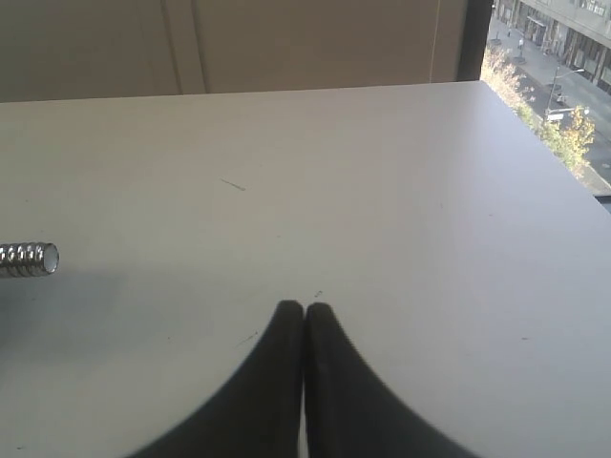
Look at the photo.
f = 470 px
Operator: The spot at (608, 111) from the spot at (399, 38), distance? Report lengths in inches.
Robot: That's roughly 47.3 inches.
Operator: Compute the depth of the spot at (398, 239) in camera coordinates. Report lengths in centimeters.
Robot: I'd estimate 39.1 centimeters.
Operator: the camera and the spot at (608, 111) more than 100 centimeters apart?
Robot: Yes.
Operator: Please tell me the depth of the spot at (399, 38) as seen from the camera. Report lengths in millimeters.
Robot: About 1048 millimeters from the camera.
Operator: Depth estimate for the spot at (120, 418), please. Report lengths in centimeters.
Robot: That's 27.4 centimeters.
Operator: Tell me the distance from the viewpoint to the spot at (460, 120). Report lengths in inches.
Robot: Around 22.6 inches.
